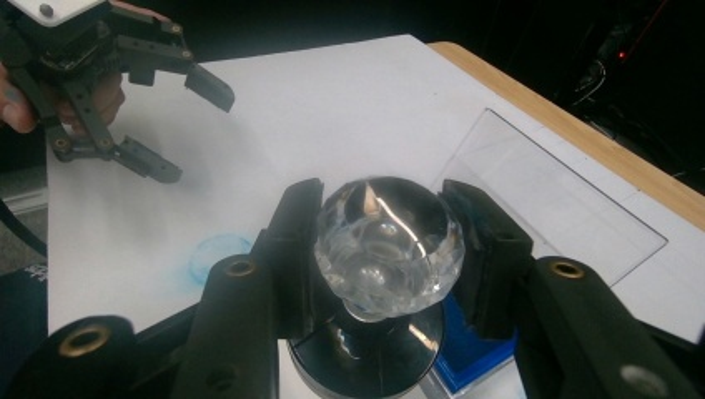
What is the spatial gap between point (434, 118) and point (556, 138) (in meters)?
0.14

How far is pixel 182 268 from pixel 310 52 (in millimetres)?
362

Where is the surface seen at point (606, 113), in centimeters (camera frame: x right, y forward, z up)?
(122.7, 173.1, 41.2)

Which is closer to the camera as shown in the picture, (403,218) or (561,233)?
(403,218)

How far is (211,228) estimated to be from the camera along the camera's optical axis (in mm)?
276

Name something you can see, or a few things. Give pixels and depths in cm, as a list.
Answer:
- stamp (386,238): 8.0 cm

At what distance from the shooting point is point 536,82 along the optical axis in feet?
4.74

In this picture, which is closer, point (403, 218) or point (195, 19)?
point (403, 218)

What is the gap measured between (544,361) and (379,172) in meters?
0.28

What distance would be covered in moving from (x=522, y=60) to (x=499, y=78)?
0.98 m

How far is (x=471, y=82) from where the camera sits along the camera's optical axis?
1.620ft

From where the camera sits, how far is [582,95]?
1659 mm

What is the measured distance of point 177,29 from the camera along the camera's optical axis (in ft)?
0.88

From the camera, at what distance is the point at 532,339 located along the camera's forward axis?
0.224 feet

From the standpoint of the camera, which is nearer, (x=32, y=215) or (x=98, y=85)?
(x=98, y=85)

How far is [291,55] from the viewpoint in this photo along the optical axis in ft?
1.60

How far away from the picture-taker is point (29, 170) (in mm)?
1101

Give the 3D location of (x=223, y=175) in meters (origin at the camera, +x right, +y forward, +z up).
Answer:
(-0.113, 0.317, 0.021)
